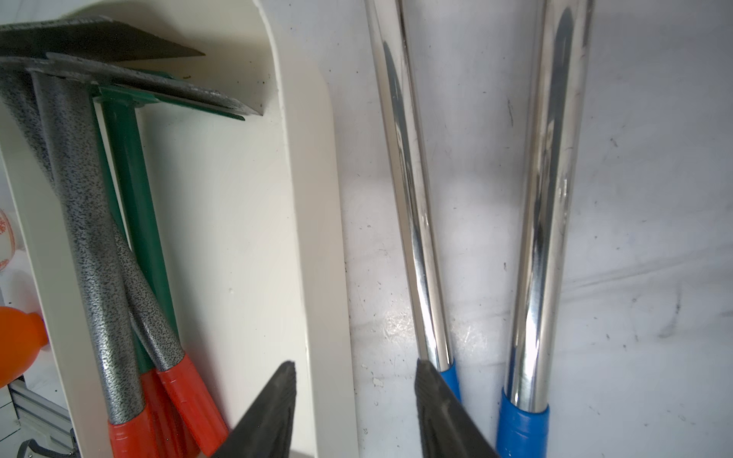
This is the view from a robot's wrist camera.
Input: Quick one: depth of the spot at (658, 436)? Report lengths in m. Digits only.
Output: 0.148
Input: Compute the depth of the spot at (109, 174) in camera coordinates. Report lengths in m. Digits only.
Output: 0.183
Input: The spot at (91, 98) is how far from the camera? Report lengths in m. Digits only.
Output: 0.164
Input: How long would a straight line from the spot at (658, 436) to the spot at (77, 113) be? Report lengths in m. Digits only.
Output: 0.391
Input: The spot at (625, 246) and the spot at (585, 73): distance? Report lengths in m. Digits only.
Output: 0.089
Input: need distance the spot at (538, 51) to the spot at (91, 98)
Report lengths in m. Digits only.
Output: 0.263
